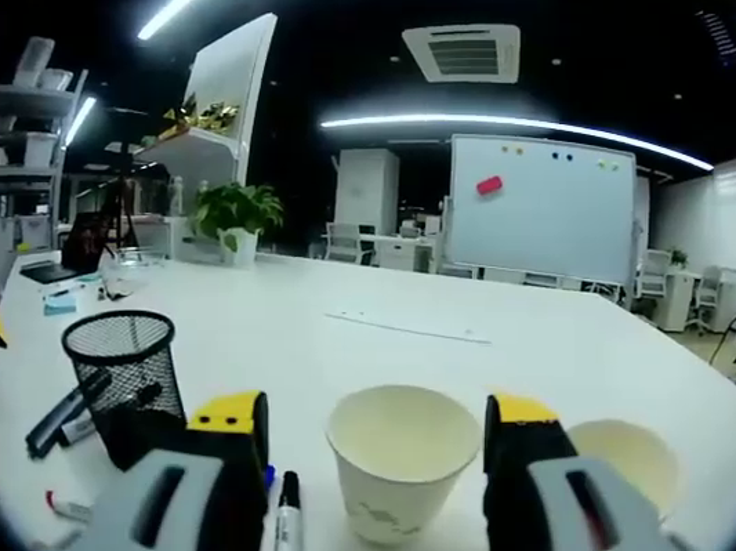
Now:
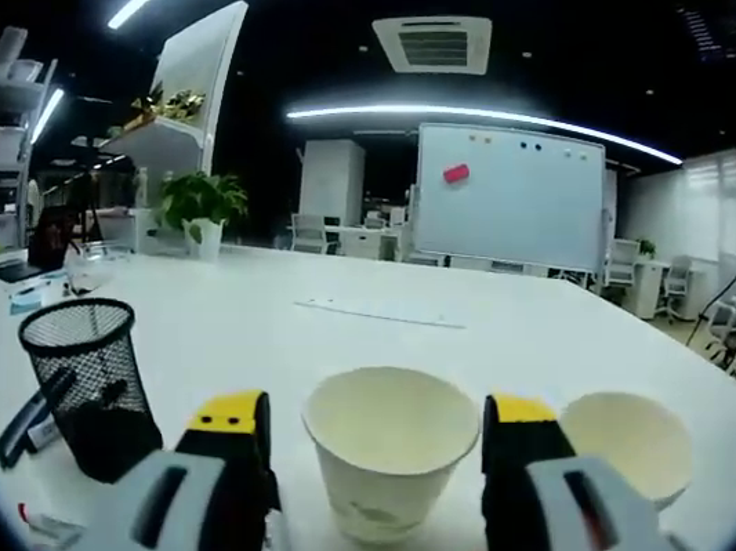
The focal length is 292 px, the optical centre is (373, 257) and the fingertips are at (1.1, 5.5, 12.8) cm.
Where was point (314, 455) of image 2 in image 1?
[334, 463]
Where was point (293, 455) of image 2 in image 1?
[316, 461]
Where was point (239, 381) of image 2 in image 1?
[256, 384]
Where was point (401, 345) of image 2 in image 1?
[427, 361]
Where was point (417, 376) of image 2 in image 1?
[433, 395]
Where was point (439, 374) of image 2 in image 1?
[454, 395]
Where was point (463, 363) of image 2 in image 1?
[486, 380]
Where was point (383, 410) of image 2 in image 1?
[397, 425]
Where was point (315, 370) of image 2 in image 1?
[342, 384]
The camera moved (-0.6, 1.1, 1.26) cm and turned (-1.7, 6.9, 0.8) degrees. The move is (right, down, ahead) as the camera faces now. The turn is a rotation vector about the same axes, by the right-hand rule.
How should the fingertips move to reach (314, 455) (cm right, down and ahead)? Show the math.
Match in image 1: (334, 463)
Lens distortion: too large to triangulate
Estimated depth ≈ 16.3 cm
Right of the camera ≈ -4.0 cm
Down from the camera ≈ 13.5 cm
From the fingertips = (right, down, depth) - fingertips = (-4.0, 13.5, 16.3) - (1.1, 5.5, 12.8) = (-5.1, 8.0, 3.5) cm
Would closing now pinch that exact spot? no
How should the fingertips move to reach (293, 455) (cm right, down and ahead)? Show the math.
Match in image 1: (316, 461)
Lens distortion: too large to triangulate
Estimated depth ≈ 16.0 cm
Right of the camera ≈ -5.4 cm
Down from the camera ≈ 13.5 cm
From the fingertips = (right, down, depth) - fingertips = (-5.4, 13.5, 16.0) - (1.1, 5.5, 12.8) = (-6.5, 8.0, 3.2) cm
Would closing now pinch that exact spot? no
